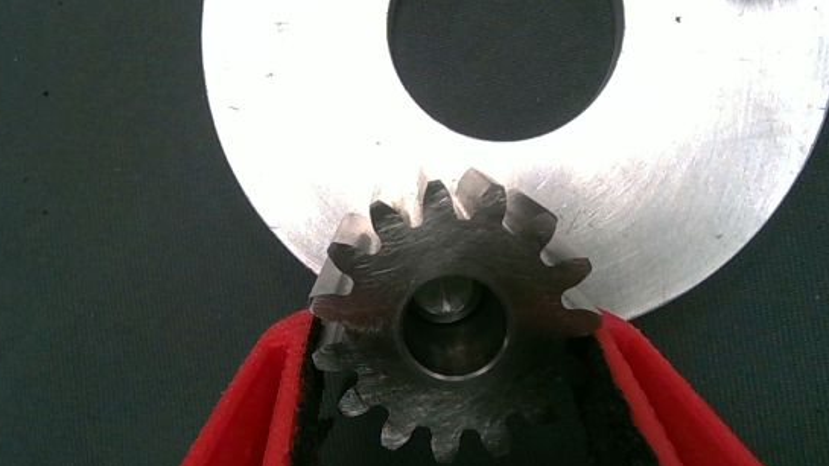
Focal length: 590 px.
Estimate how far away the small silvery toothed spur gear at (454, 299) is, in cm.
8.3
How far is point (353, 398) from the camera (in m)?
0.084
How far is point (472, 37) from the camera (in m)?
0.132
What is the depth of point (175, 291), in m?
0.142
